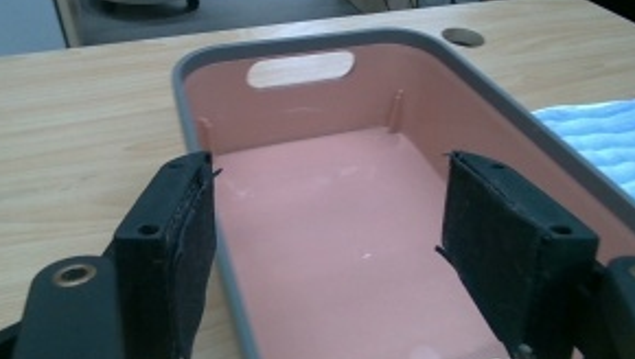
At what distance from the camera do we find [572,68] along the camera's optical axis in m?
0.525

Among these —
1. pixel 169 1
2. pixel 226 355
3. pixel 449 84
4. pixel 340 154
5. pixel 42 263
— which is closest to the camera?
pixel 226 355

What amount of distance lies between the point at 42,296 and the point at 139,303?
0.015 m

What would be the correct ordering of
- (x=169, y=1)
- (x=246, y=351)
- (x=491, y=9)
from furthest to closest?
(x=169, y=1), (x=491, y=9), (x=246, y=351)

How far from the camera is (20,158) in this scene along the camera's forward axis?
34.5cm

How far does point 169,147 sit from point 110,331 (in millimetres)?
332

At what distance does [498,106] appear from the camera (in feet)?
0.990

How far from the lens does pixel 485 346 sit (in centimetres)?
27.0

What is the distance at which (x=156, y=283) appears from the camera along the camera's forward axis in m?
0.069

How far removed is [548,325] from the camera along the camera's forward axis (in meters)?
0.076

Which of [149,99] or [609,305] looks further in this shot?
[149,99]

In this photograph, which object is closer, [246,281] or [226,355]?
[226,355]

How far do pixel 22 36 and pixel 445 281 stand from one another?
139.1 cm

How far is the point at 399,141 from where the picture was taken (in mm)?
395

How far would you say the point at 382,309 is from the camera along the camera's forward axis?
281mm

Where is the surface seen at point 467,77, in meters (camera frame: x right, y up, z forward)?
(0.099, 0.068, 0.322)

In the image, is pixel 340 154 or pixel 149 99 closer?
pixel 340 154

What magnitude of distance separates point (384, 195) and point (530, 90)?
232 mm

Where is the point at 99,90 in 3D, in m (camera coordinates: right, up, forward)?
(-0.200, 0.082, 0.419)

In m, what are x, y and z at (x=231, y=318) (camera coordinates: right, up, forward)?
(-0.033, -0.052, 0.179)

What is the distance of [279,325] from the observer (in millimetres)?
265

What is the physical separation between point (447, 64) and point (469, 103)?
0.035 m

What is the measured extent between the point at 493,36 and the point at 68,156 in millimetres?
478
